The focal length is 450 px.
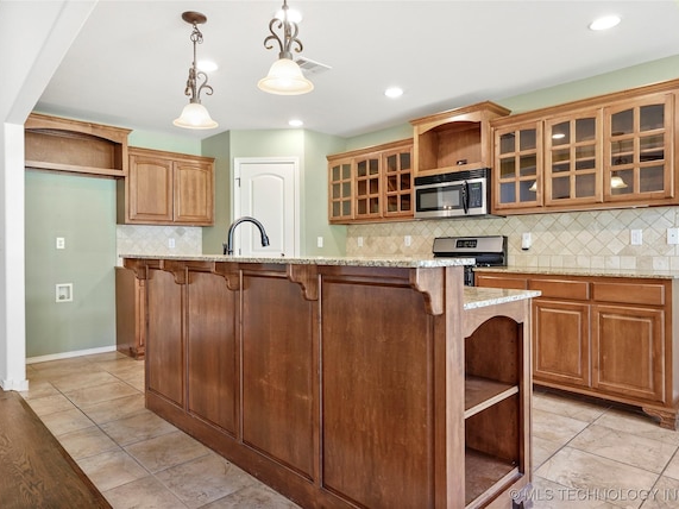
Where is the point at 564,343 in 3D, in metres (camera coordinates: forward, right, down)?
(3.17, 1.59, 0.63)

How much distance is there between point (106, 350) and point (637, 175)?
5.20m

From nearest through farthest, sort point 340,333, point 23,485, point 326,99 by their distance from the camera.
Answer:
point 340,333 → point 23,485 → point 326,99

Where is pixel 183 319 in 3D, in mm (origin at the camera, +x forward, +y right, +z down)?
(2719, -930, 387)

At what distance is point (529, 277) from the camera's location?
3341mm

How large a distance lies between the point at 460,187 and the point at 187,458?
119 inches

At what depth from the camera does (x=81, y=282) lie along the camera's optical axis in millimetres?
4818

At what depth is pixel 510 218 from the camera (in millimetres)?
4079

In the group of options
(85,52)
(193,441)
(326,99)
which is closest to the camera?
(193,441)

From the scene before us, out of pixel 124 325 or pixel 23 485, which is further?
pixel 124 325

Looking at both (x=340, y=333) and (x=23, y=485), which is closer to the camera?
(x=340, y=333)

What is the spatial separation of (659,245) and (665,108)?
3.11ft

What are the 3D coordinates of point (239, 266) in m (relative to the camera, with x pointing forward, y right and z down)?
(2.20, -0.48, 0.06)

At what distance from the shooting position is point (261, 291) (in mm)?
2103

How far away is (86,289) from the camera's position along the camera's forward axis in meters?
4.85

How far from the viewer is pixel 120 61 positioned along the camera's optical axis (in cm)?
335

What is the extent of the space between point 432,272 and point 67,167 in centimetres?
434

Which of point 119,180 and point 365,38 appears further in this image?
point 119,180

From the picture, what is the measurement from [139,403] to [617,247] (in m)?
3.71

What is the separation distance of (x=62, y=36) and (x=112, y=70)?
1.36 metres

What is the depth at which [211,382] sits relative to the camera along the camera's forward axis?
8.12 ft

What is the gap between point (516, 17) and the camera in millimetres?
2701

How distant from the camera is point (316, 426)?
5.92 ft
